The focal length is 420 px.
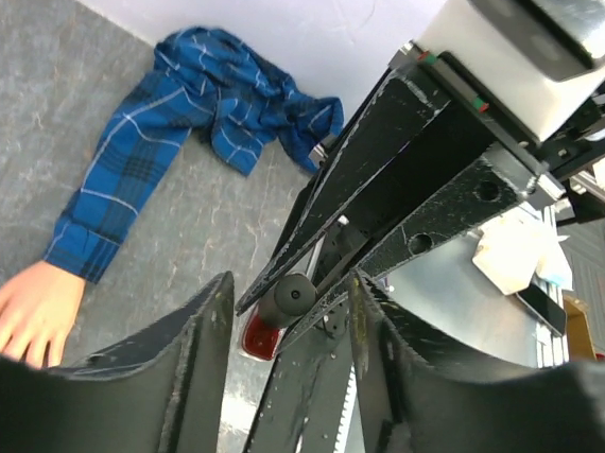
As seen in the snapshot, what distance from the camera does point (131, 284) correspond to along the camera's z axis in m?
0.536

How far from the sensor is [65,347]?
1.544 ft

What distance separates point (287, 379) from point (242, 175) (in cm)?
33.3

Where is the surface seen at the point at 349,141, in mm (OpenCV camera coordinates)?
(18, -33, 160)

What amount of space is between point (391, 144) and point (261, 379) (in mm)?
475

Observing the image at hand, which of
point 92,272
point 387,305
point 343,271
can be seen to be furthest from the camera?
point 92,272

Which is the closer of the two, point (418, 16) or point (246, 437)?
point (246, 437)

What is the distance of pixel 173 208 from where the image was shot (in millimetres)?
615

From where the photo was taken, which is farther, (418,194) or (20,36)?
(20,36)

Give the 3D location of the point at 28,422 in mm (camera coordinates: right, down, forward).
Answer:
(-27, 20, 41)

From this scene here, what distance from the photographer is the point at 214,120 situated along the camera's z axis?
0.668m

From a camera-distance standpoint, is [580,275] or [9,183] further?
[580,275]

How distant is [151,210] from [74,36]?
343mm

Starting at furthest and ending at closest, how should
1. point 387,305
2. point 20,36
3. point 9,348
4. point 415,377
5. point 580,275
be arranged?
point 580,275, point 20,36, point 9,348, point 387,305, point 415,377

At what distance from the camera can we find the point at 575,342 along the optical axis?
140.9 cm

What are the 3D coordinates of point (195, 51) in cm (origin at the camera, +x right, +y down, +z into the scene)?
(-16.7, -27.4, 64.5)

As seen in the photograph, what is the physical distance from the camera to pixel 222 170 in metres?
0.687

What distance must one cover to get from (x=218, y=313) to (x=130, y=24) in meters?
0.798

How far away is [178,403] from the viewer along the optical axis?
7.9 cm

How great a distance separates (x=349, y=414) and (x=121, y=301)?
0.349m

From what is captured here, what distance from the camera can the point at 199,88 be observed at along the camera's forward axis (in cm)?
65.6

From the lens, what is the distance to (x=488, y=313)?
0.812m

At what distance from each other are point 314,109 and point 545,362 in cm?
66.3
